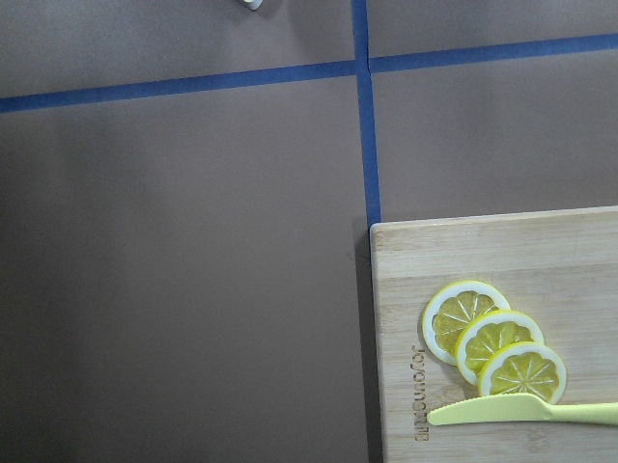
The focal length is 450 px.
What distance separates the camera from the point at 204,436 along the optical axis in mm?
340

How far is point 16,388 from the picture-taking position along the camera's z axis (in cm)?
34.5

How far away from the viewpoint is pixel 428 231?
0.981 ft

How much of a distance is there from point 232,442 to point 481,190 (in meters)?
0.259

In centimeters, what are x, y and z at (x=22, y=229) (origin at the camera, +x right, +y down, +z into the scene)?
(-21.1, -0.4, 33.0)

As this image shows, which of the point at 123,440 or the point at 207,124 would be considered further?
the point at 123,440

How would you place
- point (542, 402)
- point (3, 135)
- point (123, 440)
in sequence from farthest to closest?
point (123, 440)
point (3, 135)
point (542, 402)

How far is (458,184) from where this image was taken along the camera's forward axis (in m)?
0.308

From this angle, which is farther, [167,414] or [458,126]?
[167,414]

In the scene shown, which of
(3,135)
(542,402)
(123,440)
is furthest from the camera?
(123,440)

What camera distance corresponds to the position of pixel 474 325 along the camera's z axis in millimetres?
295

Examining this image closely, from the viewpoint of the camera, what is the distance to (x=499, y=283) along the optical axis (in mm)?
299

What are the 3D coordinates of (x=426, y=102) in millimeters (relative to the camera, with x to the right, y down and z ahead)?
(79, -89, 304)

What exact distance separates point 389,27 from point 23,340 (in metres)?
0.351

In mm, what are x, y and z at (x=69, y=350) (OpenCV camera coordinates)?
(-182, 88, 339)

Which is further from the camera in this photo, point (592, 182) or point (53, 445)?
point (53, 445)

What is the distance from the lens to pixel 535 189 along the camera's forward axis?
0.305 meters

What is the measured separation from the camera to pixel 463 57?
29.9 cm

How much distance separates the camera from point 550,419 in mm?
299

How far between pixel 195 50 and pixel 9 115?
0.144 meters

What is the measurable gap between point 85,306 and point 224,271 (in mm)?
109

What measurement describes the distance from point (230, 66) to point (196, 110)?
3.8cm

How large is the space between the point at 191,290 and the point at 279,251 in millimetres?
71
